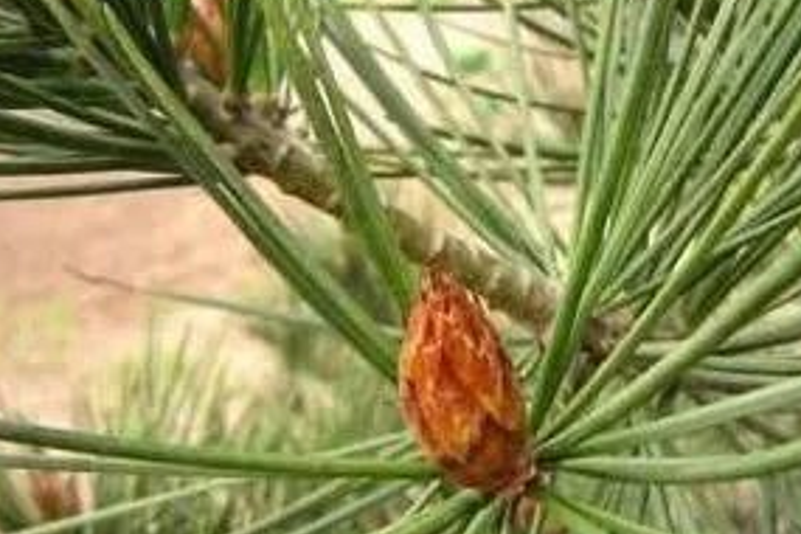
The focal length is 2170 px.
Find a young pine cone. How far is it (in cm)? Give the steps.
Pixel: (462, 392)
Edges: (422, 271), (498, 496)
Size in the image = √((498 - 422)² + (496 - 271)²) = 237 px
True size ≈ 1.9 cm
Distance = focal length × true size / size in the image = 2170 × 1.9 / 237 = 17.4 cm
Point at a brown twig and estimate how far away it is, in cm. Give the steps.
Pixel: (411, 229)
Edges: (186, 82), (602, 341)
Size in the image = √((602 - 186)² + (341 - 82)²) = 490 px
True size ≈ 4.6 cm
Distance = focal length × true size / size in the image = 2170 × 4.6 / 490 = 20.4 cm
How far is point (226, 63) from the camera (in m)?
0.204
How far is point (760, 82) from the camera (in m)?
0.181
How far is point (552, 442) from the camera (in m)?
0.177
